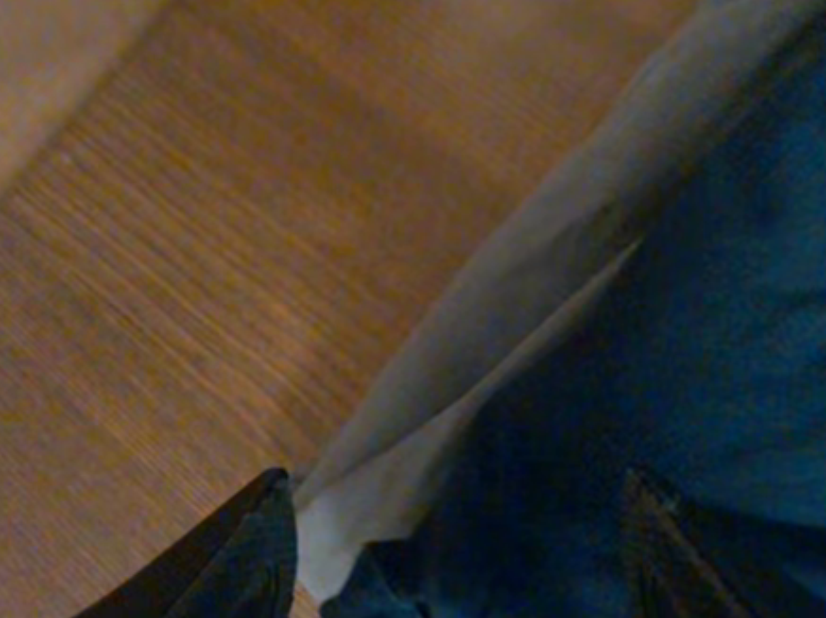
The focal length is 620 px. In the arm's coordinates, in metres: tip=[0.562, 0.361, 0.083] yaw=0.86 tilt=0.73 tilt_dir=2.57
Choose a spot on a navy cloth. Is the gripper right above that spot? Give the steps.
Navy cloth: at (811, 365)
Going straight down, the gripper lands at: (492, 477)
Gap right in the picture ~ 0.087 m
Gap up in the picture ~ 0.029 m
Picture right, in the arm's axes = (cos(yaw), sin(yaw)) = (cos(0.86), sin(0.86)) = (0.652, 0.758)
Picture up, in the arm's axes = (-sin(yaw), cos(yaw)) = (-0.758, 0.652)
Move = gap right * picture right + gap up * picture up = 0.087 * (0.652, 0.758) + 0.029 * (-0.758, 0.652) = (0.035, 0.085) m
New position = tip + move = (0.562, 0.361) + (0.035, 0.085) = (0.597, 0.446) m
Distance to move = sqrt(0.035**2 + 0.085**2) = 0.092 m
Lined up (within 0.02 m)? 0.092 >= 0.02, so no
